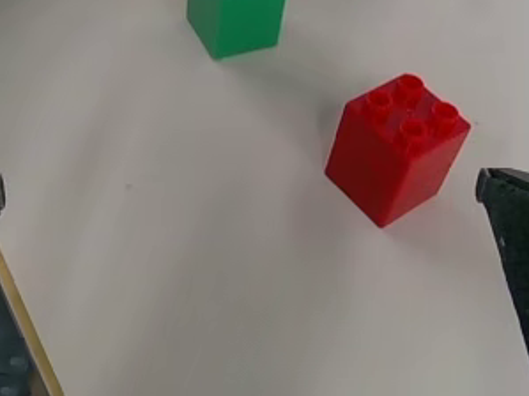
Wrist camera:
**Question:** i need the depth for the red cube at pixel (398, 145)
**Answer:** 22.4 cm

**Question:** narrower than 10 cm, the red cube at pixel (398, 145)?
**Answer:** Yes

